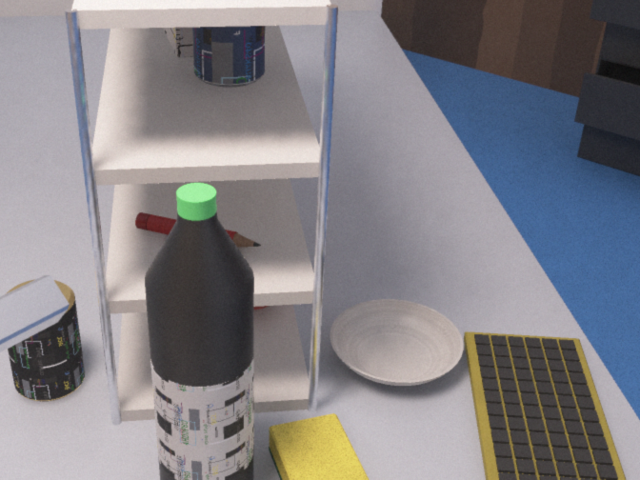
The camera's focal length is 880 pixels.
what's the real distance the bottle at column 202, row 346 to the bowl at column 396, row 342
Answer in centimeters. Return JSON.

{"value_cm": 37.2}

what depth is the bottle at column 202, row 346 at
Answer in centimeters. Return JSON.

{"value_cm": 69.1}

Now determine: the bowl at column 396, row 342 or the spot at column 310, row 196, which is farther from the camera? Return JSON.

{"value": "spot at column 310, row 196"}

